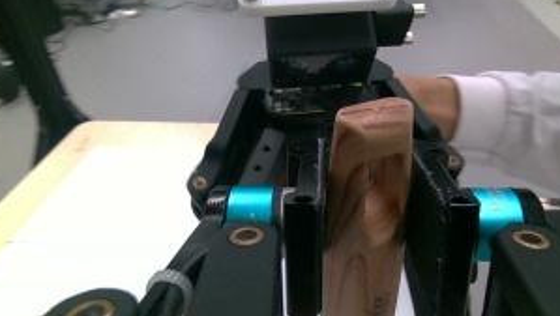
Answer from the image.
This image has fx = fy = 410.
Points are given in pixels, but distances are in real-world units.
Input: Measure the point at <233, 225> to the point at <551, 25>, straight line. Tell me briefly.
Output: approx 333.1 centimeters
Input: Find the depth of the point at <233, 225>. Tell me briefly.
Output: Close to 7.5 centimeters.
Input: Along the viewing direction, how far away is the point at <551, 25>? Tell me briefly.
Output: That's 263.4 centimeters.
Input: quick q: the point at <246, 105> under 10 centimeters from the cam?
Output: Nope.
Input: What's the distance to the point at <418, 68> from the camera position? Tell me briefly.
Output: Approximately 220.9 centimeters.
